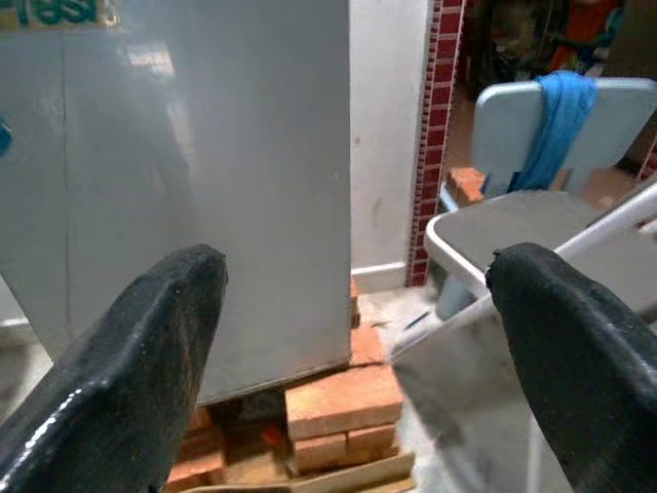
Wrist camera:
Of pixel x=103, y=121 and pixel x=612, y=411, the one in front from the camera's view is pixel x=612, y=411.
From the lens, pixel x=296, y=86 is about 47.4 centimeters away.
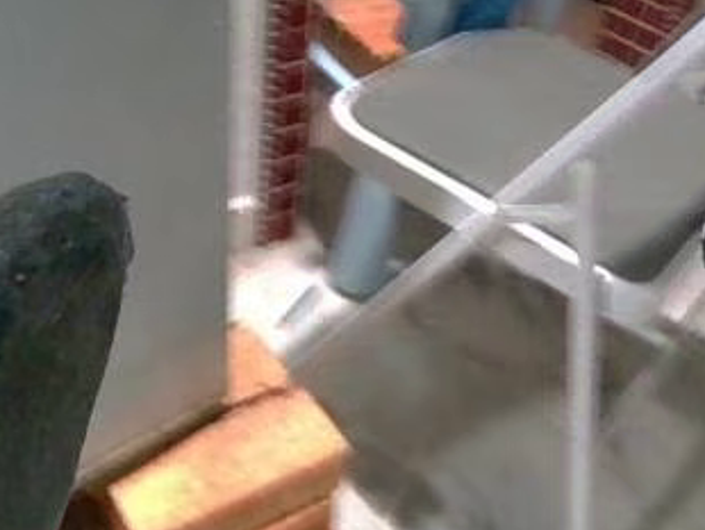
Of pixel x=260, y=69 and pixel x=76, y=365, the one in front from the camera's view is pixel x=76, y=365.
From the lens, pixel x=19, y=367 is about 7.3 centimeters away.
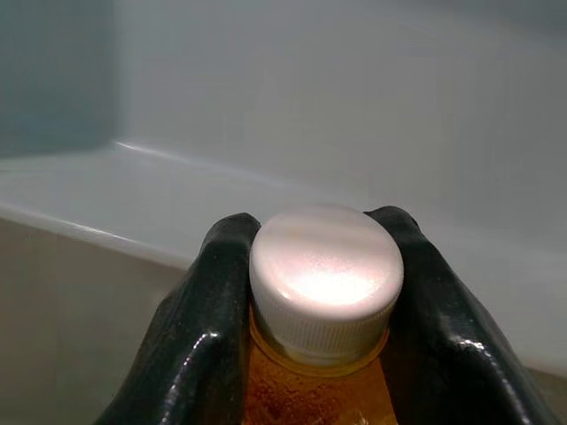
From the lens, pixel x=414, y=233 is about 7.8 centimeters away.
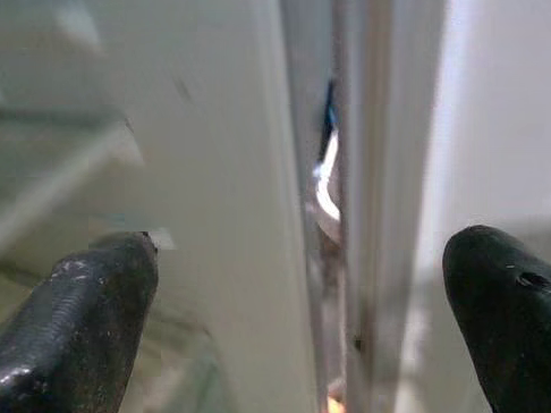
From the lens, pixel x=509, y=244 is about 8.7 centimeters away.
